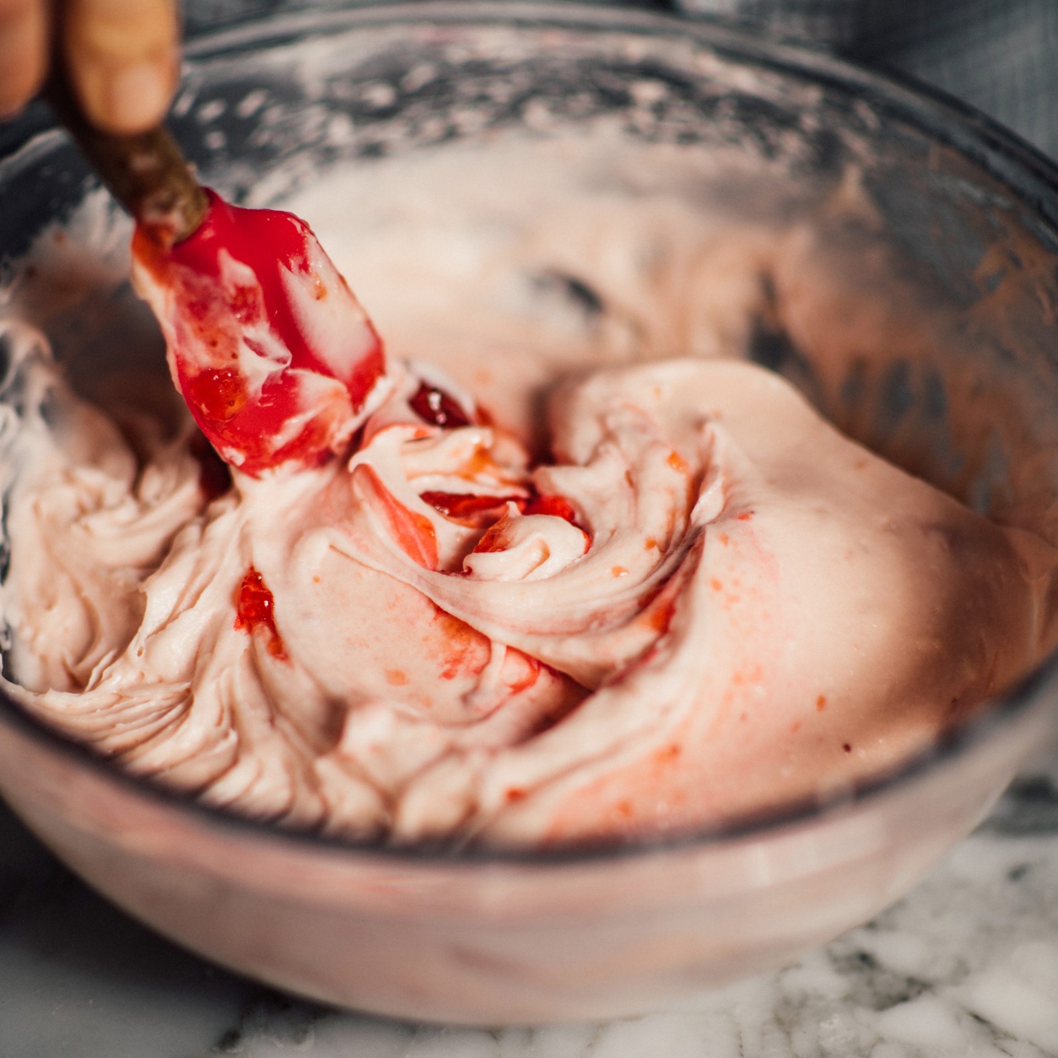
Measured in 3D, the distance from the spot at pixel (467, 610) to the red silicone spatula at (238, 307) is 9.3 cm.
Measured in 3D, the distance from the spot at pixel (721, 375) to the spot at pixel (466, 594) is 11.9 cm.
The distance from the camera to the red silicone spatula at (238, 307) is 40.2 cm.
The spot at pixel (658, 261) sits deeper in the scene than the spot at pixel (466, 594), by 13.0 cm.
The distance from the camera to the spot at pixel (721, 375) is 48.0 cm.
